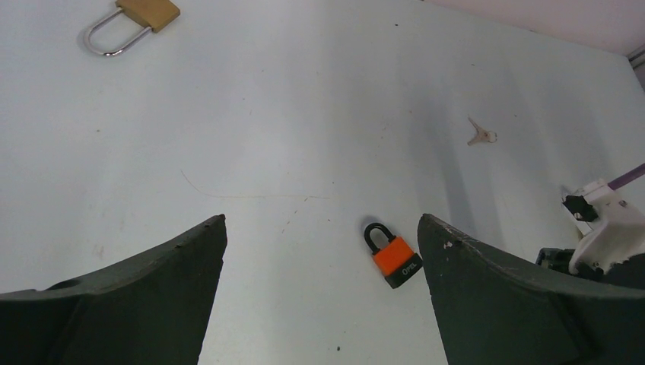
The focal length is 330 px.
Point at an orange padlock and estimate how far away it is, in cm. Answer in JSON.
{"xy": [399, 262], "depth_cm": 35.6}
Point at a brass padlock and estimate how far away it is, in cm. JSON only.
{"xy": [150, 20], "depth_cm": 39.3}
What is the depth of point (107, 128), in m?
0.342
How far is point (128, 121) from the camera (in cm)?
35.2
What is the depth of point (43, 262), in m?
0.284
